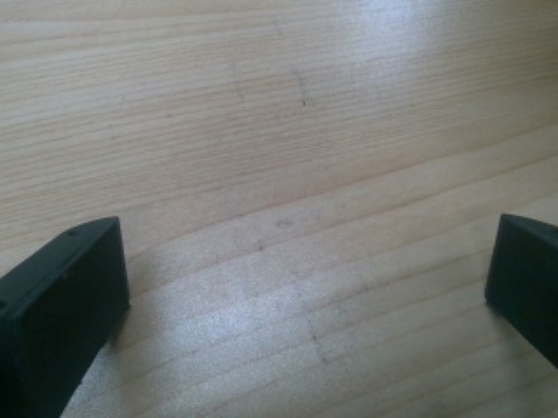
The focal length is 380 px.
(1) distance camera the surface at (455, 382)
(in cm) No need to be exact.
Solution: About 9 centimetres.
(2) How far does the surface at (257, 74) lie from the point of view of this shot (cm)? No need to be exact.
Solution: 13 centimetres from the camera.
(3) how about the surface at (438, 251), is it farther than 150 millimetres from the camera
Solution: no
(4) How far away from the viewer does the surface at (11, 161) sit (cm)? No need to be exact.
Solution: Somewhere near 11 centimetres.
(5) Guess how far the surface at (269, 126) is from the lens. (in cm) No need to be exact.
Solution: About 12 centimetres from the camera.
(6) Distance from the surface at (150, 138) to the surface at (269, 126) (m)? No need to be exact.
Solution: Approximately 0.04 metres.
